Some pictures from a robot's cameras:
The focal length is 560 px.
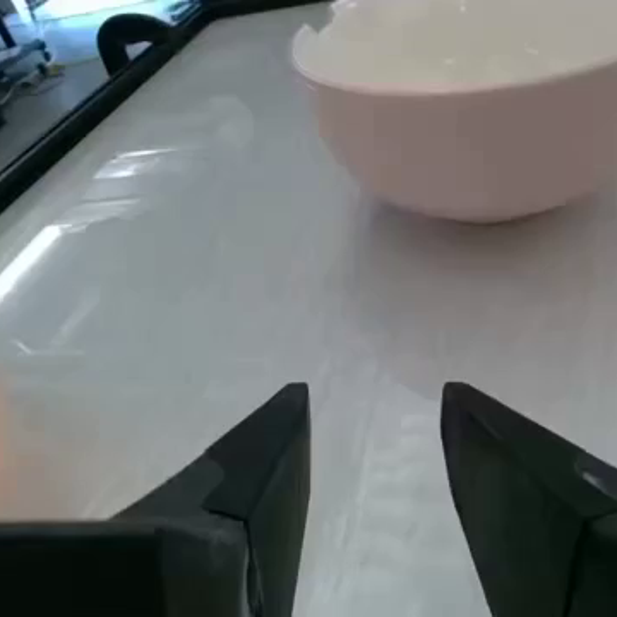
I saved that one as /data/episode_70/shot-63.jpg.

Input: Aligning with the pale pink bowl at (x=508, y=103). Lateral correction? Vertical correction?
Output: Right: 0.056 metres, then up: 0.058 metres
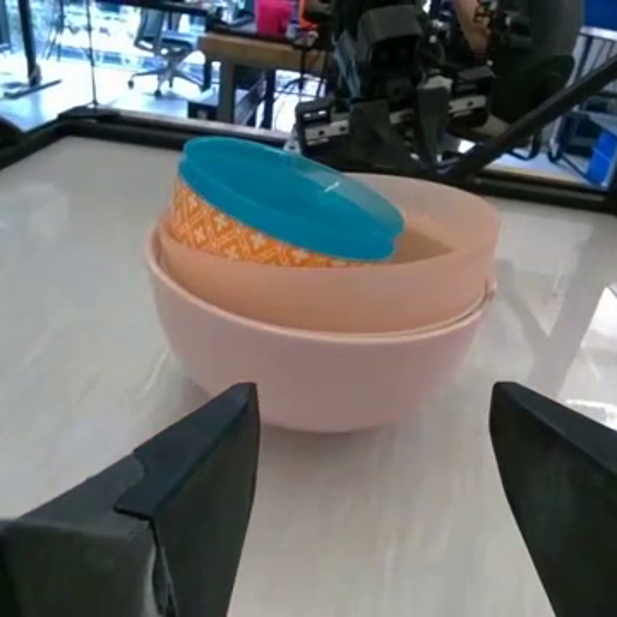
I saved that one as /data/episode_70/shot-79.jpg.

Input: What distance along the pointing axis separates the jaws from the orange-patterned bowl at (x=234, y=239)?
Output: 0.139 metres
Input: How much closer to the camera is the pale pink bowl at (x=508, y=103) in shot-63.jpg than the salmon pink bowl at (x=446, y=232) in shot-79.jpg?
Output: 0.122 metres
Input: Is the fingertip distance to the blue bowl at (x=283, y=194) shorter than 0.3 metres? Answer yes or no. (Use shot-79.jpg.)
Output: Yes
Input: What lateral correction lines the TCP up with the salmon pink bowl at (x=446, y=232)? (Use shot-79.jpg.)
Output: Right: 0.060 metres
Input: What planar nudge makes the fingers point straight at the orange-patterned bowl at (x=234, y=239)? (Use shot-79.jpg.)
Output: Left: 0.049 metres, then up: 0.004 metres
